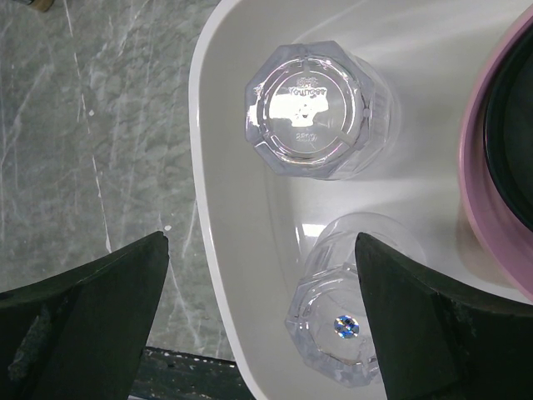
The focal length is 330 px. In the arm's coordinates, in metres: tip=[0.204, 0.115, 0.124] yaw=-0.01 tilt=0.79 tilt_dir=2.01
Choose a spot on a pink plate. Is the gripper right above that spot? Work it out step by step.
Pink plate: pixel (473, 176)
Spot straight below the gripper: (327, 199)
Offset right in the picture ≈ 0.092 m
Offset up in the picture ≈ 0.024 m
Picture right, in the arm's axes = (cos(yaw), sin(yaw)) = (cos(-0.01), sin(-0.01)) = (1.000, -0.010)
Picture up, in the arm's axes = (-sin(yaw), cos(yaw)) = (0.010, 1.000)
Move = offset right × picture right + offset up × picture up = 0.092 × (1.000, -0.010) + 0.024 × (0.010, 1.000) = (0.092, 0.023) m
New position = tip + move = (0.204, 0.115) + (0.092, 0.023) = (0.296, 0.138) m
Distance to move = √(0.092² + 0.023²) = 0.095 m
Lined up (within 0.02 m)? 0.095 ≥ 0.02, so no
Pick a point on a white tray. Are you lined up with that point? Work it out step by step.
White tray: pixel (208, 168)
Spot straight below the gripper: (327, 199)
Offset right in the picture ≈ -0.054 m
Offset up in the picture ≈ 0.027 m
Picture right, in the arm's axes = (cos(yaw), sin(yaw)) = (cos(-0.01), sin(-0.01)) = (1.000, -0.010)
Picture up, in the arm's axes = (-sin(yaw), cos(yaw)) = (0.010, 1.000)
Move = offset right × picture right + offset up × picture up = -0.054 × (1.000, -0.010) + 0.027 × (0.010, 1.000) = (-0.054, 0.028) m
New position = tip + move = (0.204, 0.115) + (-0.054, 0.028) = (0.150, 0.143) m
Distance to move = √((-0.054)² + 0.028²) = 0.061 m
Lined up (within 0.02 m)? 0.061 ≥ 0.02, so no
